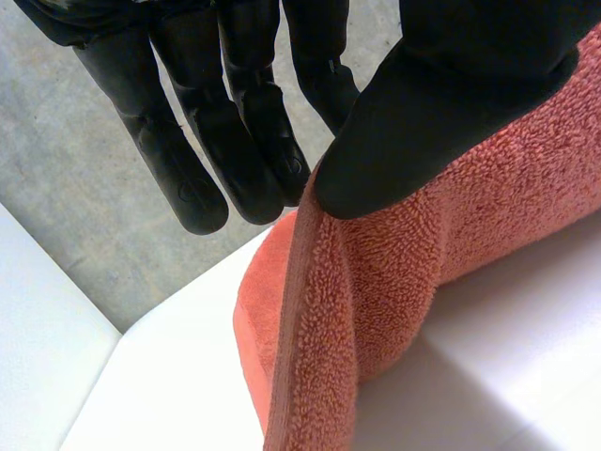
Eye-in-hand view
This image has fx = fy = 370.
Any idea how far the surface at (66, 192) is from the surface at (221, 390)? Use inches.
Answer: Straight line: 18.3 inches.
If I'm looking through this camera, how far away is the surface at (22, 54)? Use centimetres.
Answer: Somewhere near 53.3 centimetres.
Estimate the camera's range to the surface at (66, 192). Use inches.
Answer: It's 22.8 inches away.
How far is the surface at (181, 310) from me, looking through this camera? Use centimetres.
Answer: The depth is 53.0 centimetres.
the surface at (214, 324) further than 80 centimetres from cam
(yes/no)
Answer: No.
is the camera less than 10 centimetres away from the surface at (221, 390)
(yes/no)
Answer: No.
